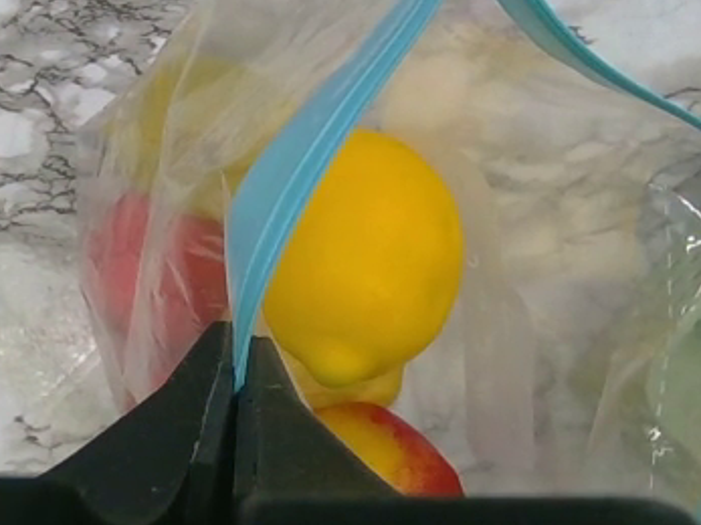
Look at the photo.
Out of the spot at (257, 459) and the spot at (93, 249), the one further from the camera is the spot at (93, 249).
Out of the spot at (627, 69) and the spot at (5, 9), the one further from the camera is the spot at (627, 69).
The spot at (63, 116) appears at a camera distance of 35.7 centimeters.
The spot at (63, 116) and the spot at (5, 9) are 6.0 centimeters apart.
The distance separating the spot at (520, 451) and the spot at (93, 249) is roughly 21.9 centimeters.
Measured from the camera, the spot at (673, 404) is 39.4 centimeters away.
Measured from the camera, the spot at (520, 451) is 38.2 centimeters away.
